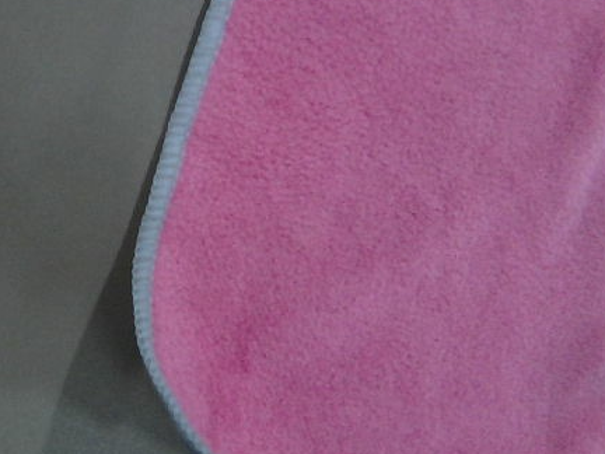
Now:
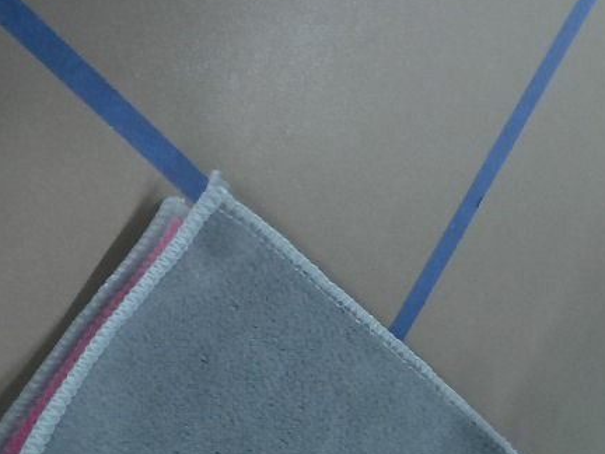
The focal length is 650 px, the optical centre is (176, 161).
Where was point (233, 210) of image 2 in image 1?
out of view
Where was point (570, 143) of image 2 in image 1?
out of view
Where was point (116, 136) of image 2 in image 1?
out of view
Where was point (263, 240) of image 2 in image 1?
out of view
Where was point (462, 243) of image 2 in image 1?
out of view
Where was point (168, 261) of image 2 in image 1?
out of view
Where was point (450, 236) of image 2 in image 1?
out of view
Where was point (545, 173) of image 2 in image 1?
out of view
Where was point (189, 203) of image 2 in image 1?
out of view
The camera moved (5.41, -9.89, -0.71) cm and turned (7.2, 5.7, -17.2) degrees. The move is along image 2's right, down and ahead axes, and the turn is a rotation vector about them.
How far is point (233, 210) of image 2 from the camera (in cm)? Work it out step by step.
Same point in image 1: out of view, so can't triangulate
Depth by eye ≈ 22.6 cm
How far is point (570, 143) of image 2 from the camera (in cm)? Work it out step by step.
Same point in image 1: out of view, so can't triangulate
Depth by eye ≈ 31.3 cm
